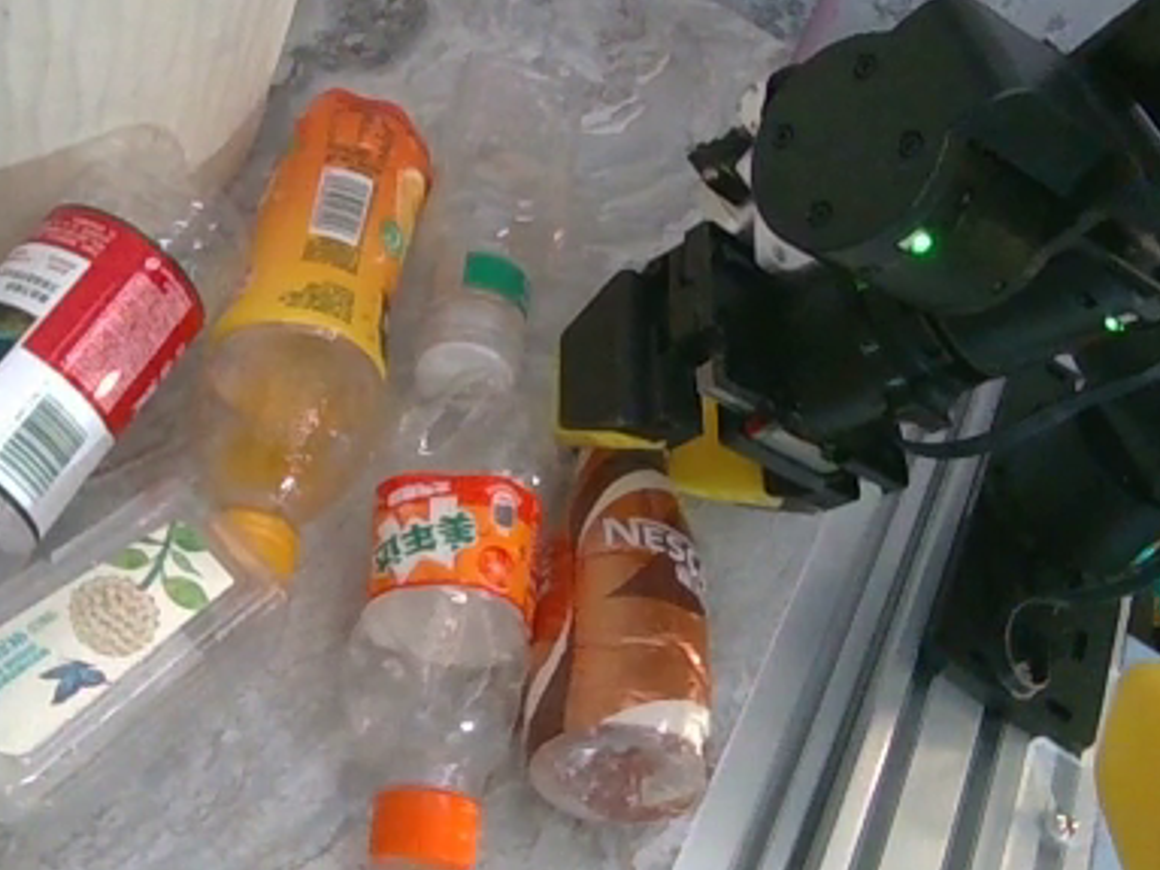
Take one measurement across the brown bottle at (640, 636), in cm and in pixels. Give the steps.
Physical span ≈ 4.5 cm
Endpoints: (558, 636), (707, 636)
Span in pixels = 707 - 558 = 149 px
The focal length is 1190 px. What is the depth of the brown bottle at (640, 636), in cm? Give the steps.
Depth = focal length * physical span / span in pixels = 1190 * 4.5 / 149 = 35.9 cm
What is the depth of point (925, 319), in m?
0.341
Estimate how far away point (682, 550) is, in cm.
38.4
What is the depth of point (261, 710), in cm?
36.7
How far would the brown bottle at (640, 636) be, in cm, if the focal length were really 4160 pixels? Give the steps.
Depth = focal length * physical span / span in pixels = 4160 * 4.5 / 149 = 125.6 cm
